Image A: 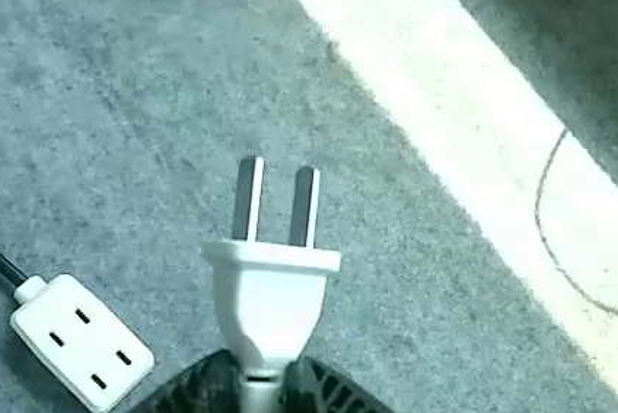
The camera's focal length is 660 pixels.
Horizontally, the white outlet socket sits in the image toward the left.
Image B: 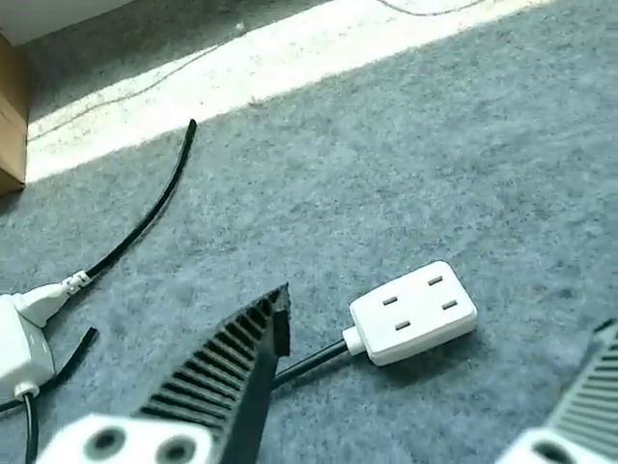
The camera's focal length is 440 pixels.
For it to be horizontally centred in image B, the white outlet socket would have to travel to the left.
